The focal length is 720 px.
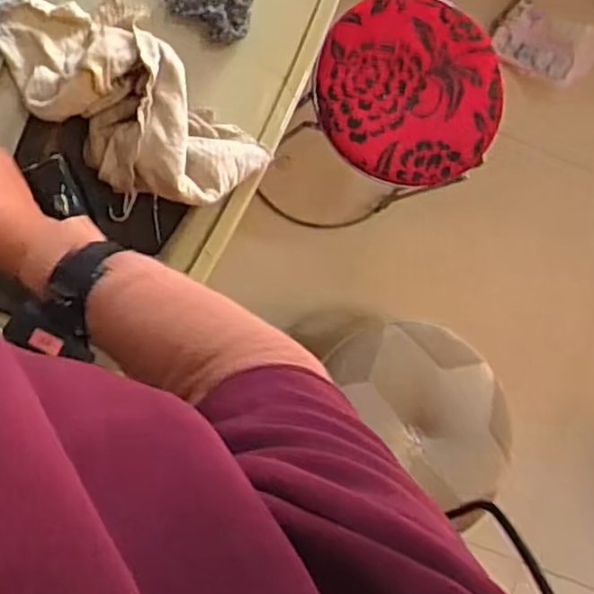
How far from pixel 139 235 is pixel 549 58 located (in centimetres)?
108.7

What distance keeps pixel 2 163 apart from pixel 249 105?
10.99 inches

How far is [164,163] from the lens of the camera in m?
0.642

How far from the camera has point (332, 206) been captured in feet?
4.645

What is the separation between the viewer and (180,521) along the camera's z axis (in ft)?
0.769

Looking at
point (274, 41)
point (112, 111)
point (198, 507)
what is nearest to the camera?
point (198, 507)

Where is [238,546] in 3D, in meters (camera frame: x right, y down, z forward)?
(-0.019, 0.074, 0.226)

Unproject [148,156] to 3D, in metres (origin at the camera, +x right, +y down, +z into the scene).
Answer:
(-0.138, -0.130, 0.640)

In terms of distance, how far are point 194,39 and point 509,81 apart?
3.453 feet

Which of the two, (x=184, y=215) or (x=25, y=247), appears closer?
(x=25, y=247)

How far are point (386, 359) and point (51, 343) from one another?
0.687 metres

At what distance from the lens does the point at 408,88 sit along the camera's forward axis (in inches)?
39.47

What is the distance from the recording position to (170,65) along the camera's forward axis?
2.100ft

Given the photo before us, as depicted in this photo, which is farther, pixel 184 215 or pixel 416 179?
pixel 416 179

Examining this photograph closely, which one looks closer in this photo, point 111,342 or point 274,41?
point 111,342

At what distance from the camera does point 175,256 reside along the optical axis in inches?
28.04

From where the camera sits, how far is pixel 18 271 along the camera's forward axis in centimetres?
52.4

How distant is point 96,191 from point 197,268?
128 mm

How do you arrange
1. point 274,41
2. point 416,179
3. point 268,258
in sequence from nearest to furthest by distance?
point 274,41 → point 416,179 → point 268,258

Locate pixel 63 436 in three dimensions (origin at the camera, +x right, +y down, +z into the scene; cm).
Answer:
(-8.8, 5.2, 26.7)

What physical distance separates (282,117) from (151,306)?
0.327 m

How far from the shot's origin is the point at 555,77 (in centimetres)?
144.1

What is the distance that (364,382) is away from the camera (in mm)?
1124
